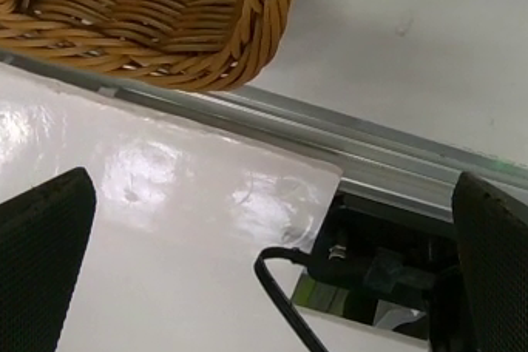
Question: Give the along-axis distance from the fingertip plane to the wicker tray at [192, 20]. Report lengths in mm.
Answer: Still 101 mm.

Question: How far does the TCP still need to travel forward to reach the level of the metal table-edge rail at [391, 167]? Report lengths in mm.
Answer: 98 mm.

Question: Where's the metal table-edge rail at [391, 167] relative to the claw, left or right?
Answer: The answer is right.

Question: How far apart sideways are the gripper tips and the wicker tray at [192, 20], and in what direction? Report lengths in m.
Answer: Around 0.036 m left.

